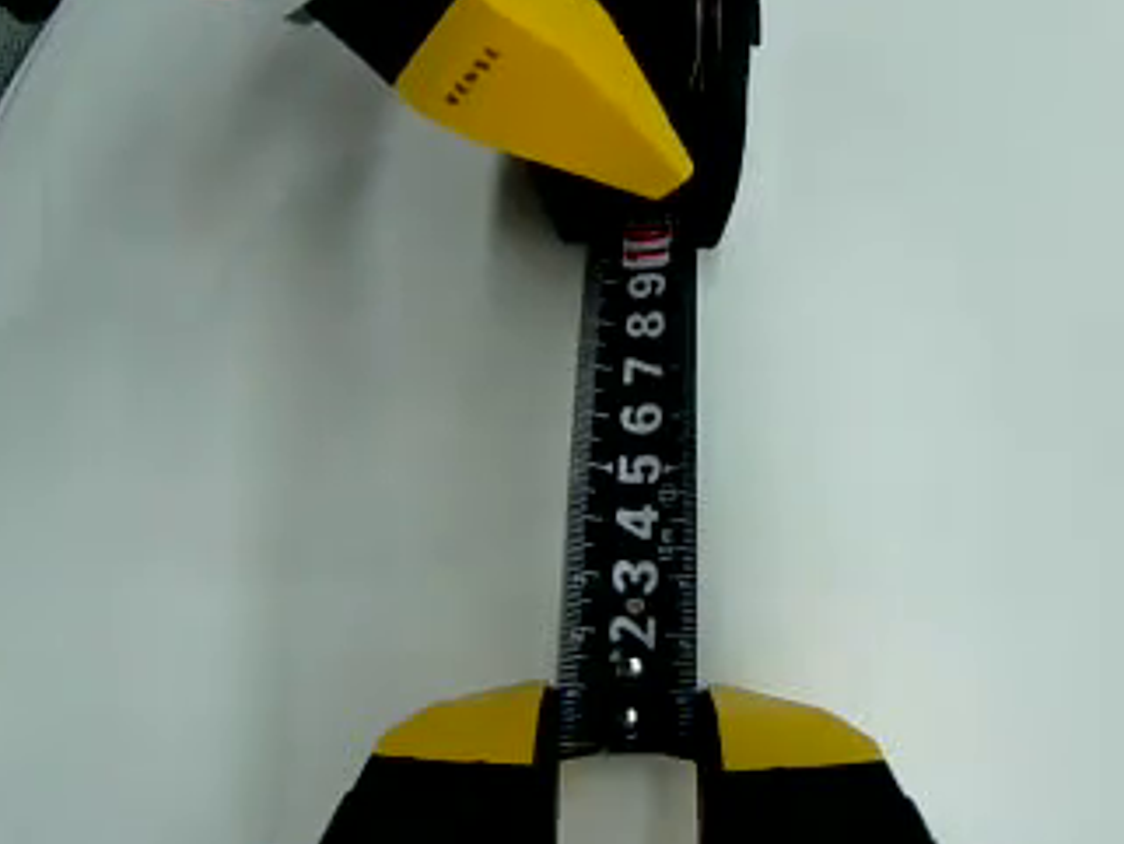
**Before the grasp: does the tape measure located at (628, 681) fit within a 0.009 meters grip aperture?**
no

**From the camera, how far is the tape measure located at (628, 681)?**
11.2 centimeters from the camera.

